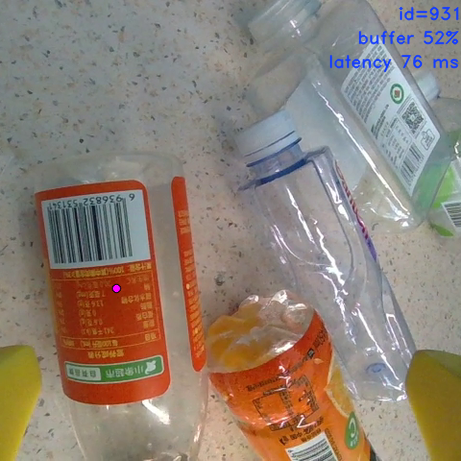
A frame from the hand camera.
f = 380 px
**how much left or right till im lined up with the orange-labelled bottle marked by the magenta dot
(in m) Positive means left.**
0.034

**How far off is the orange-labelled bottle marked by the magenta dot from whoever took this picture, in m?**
0.121

